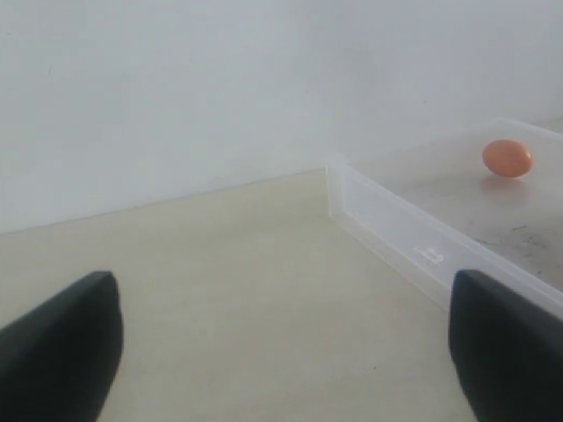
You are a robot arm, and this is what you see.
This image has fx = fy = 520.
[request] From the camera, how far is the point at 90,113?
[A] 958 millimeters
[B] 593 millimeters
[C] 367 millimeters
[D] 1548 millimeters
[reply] B
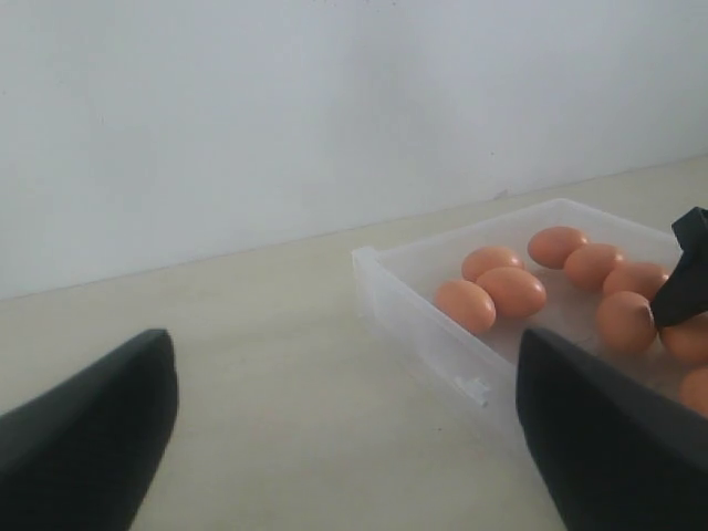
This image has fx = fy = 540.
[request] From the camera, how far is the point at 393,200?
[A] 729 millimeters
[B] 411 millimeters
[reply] A
